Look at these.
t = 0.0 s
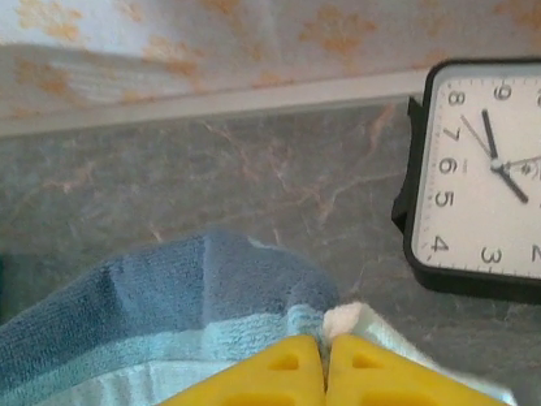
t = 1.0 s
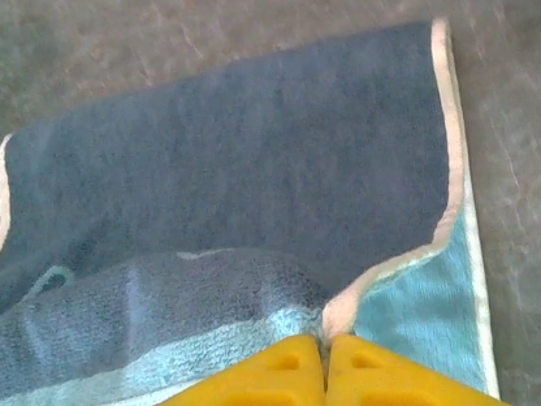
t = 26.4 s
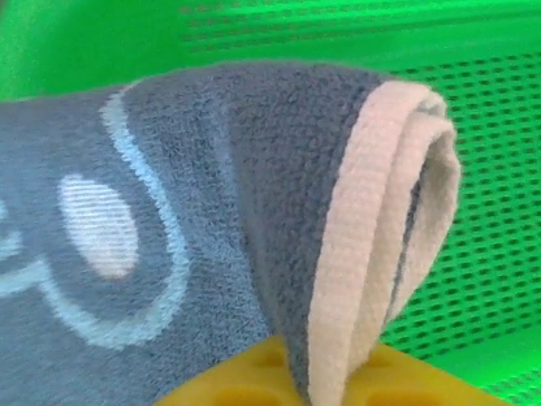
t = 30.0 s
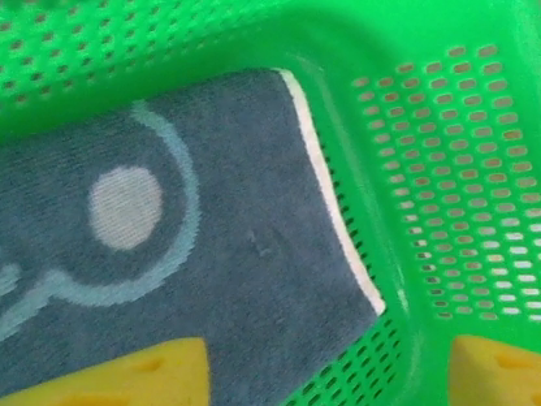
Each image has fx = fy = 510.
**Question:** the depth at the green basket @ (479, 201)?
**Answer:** 21.3 cm

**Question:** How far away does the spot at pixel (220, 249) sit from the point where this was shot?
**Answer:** 19.6 cm

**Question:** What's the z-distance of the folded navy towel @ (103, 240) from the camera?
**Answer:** 17.2 cm

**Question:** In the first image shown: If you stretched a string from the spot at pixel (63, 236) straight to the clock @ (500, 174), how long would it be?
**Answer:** 35.1 cm

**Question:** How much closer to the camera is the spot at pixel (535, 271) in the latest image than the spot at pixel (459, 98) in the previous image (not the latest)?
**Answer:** 8.1 cm

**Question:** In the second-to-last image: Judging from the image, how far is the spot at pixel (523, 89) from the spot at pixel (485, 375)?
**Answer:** 17.3 cm

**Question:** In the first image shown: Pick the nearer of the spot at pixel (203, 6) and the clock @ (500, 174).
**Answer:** the clock @ (500, 174)

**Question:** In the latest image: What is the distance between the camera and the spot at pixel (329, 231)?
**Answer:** 22.5 cm

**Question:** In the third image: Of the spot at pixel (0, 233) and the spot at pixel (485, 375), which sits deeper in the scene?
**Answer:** the spot at pixel (485, 375)

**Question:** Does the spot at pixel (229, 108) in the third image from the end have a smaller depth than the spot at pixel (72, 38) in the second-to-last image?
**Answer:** no

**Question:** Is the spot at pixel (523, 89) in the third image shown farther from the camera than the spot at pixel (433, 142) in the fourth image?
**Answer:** yes

